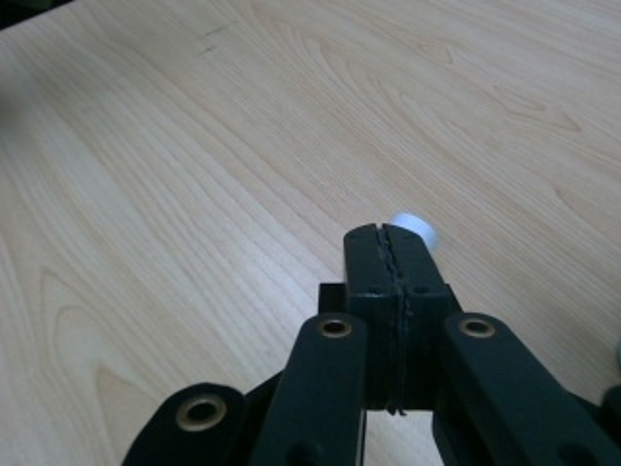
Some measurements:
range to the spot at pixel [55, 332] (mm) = 212
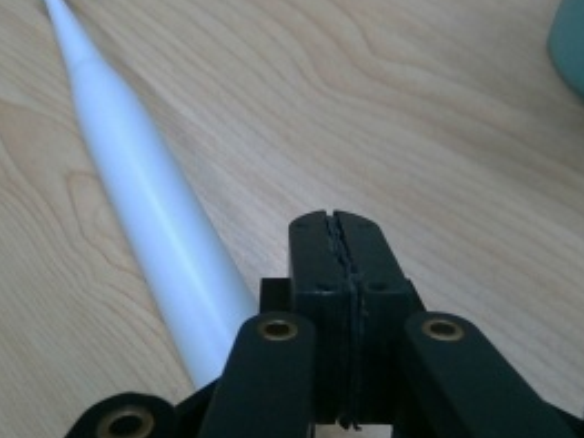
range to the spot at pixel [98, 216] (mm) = 167
